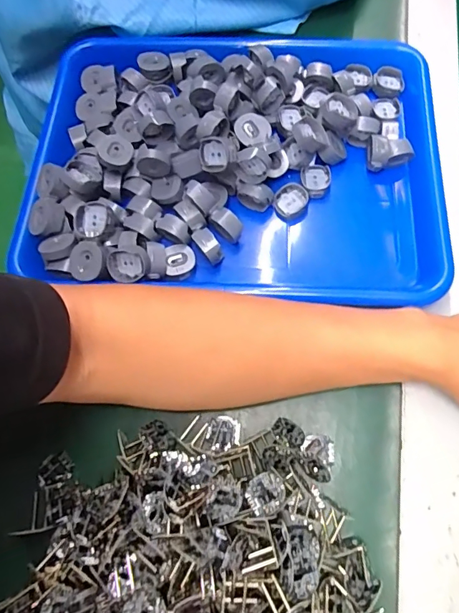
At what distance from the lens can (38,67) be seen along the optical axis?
477 millimetres

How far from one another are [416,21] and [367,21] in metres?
0.05

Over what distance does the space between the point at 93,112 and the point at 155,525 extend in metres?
0.33

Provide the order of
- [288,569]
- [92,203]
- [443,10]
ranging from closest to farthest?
1. [288,569]
2. [92,203]
3. [443,10]

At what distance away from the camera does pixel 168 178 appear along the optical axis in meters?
0.36

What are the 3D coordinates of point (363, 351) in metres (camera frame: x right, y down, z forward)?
(0.086, 0.025, 0.278)

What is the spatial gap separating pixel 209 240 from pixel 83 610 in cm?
23.8

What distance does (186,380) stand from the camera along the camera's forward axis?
29.1 cm

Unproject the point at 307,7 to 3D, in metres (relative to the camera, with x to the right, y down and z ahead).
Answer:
(0.078, -0.298, 0.405)

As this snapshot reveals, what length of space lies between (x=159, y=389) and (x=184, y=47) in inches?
11.97

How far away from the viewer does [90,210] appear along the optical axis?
13.25 inches

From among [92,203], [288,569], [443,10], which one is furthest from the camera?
[443,10]

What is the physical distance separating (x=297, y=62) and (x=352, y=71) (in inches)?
2.10

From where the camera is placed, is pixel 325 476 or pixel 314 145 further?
pixel 314 145

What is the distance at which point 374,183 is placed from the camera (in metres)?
0.37

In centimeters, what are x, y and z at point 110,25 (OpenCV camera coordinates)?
(-10.7, -26.1, 39.6)

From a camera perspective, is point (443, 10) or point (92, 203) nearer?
point (92, 203)

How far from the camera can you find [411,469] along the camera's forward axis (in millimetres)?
309

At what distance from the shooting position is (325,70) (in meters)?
0.38

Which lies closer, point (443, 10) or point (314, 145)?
point (314, 145)

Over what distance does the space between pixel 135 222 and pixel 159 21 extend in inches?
8.12

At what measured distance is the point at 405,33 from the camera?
0.40m

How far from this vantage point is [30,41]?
435 millimetres
